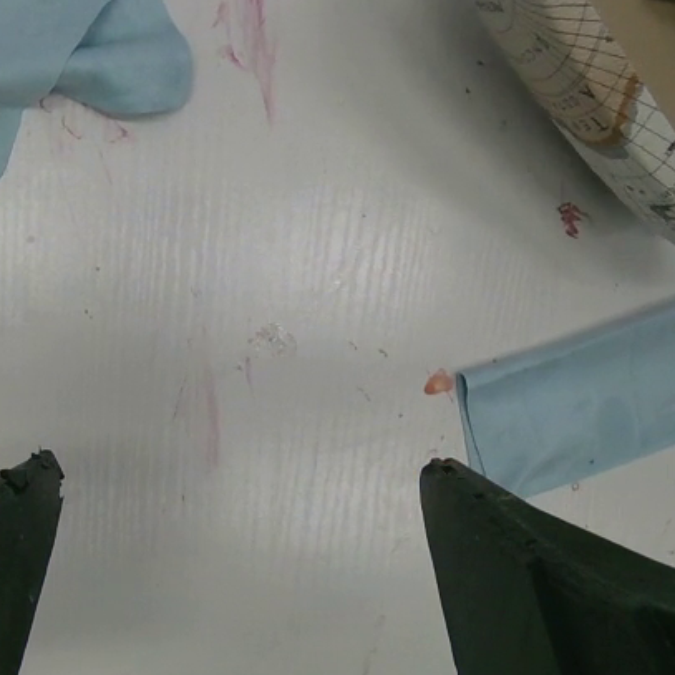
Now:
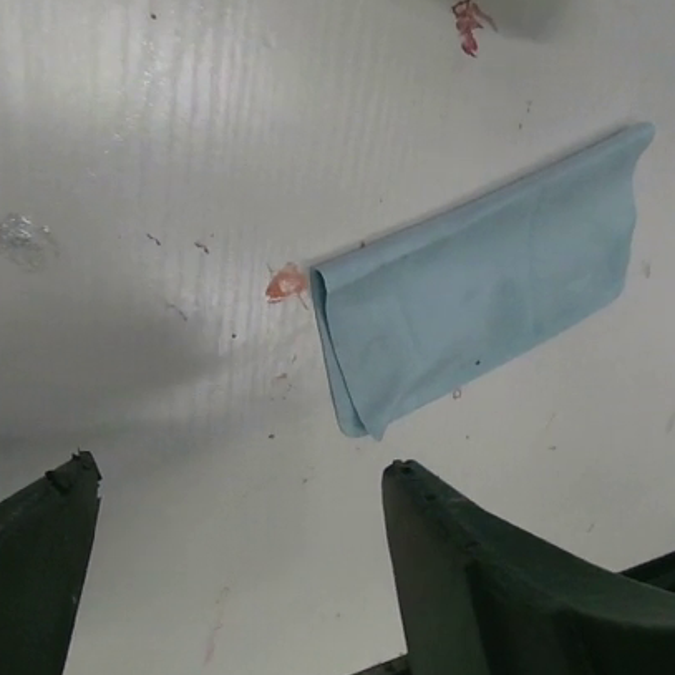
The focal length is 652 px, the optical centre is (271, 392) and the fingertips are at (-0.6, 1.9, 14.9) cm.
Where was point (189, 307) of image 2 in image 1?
[372, 392]
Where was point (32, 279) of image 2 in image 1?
[278, 363]
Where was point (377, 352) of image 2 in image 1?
[506, 440]
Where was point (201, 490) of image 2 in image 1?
[370, 526]
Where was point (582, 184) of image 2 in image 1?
[673, 329]
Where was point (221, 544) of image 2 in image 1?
[381, 575]
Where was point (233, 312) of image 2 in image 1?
[401, 399]
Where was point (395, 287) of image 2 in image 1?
[520, 392]
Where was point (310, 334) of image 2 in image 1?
[455, 420]
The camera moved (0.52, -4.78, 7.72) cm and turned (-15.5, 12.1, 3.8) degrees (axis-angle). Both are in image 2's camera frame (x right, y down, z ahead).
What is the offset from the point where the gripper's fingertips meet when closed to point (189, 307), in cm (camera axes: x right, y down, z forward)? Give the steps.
Match in image 1: (372, 392)
Lens distortion: small
Without the rotation = (372, 392) rotated by (15.5, -12.1, -3.8) degrees = (228, 209)
Disparity in y = 209 − 307 = -98 px
Pixels from centre = 209 − 392 = -183 px
Depth = (focal length × move down − pixels from centre × move ahead) / disparity = (652 × (-4.78) − (-183) × 7.72) / (-98) = (-3116.56 − (-1412.76)) / (-98) = -1703.8 / (-98) = 17.4 cm
Right of the camera = (x − centre x) × depth / focal length = (189 − 271) × 17.4 / 652 = -2.2 cm
Down from the camera = (y − centre y) × depth / focal length = (307 − 392) × 17.4 / 652 = -2.3 cm
From the fingertips = (right, down, depth) − fingertips = (-2.2, -2.3, 17.4) − (-0.6, 1.9, 14.9) = (-1.6, -4.2, 2.5) cm
Between the fingers? no
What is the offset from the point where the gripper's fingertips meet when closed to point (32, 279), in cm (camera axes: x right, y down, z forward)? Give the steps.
Match in image 1: (278, 363)
Lens distortion: small
Without the rotation = (278, 363) rotated by (15.5, -12.1, -3.8) degrees = (126, 181)
Disparity in y = 181 − 279 = -98 px
Pixels from centre = 181 − 392 = -211 px
Depth = (focal length × move down − pixels from centre × move ahead) / disparity = (652 × (-4.78) − (-211) × 7.72) / (-98) = (-3116.56 − (-1628.92)) / (-98) = -1487.64 / (-98) = 15.2 cm
Right of the camera = (x − centre x) × depth / focal length = (32 − 271) × 15.2 / 652 = -5.6 cm
Down from the camera = (y − centre y) × depth / focal length = (279 − 392) × 15.2 / 652 = -2.6 cm
From the fingertips = (right, down, depth) − fingertips = (-5.6, -2.6, 15.2) − (-0.6, 1.9, 14.9) = (-5.0, -4.5, 0.3) cm
Between the fingers? no
